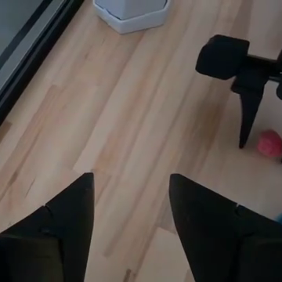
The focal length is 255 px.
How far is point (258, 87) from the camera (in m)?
0.232
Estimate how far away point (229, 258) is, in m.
0.063
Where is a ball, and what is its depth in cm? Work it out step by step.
Location: (270, 142)
Edges: (267, 156), (275, 131)
Size in the image = √((275 - 267)² + (156 - 131)²) = 26 px
Physical size ≈ 2.7 cm
Depth = focal length · physical size / size in the image = 255 · 2.7 / 26 = 26.5 cm
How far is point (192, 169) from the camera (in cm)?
28.7
